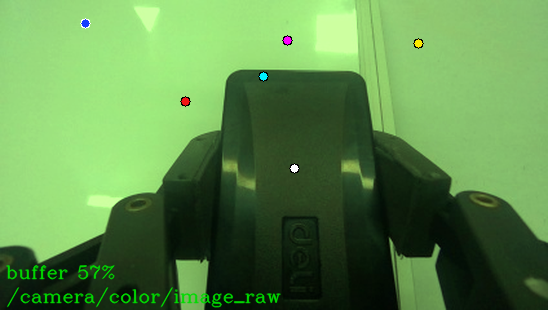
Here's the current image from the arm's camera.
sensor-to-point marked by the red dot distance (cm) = 18.2
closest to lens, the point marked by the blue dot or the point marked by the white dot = point marked by the white dot
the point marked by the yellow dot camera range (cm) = 20.6
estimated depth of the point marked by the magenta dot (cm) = 20.3
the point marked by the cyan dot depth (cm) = 9.1
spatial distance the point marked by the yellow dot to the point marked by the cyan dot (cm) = 16.9
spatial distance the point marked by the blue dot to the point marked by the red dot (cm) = 11.9
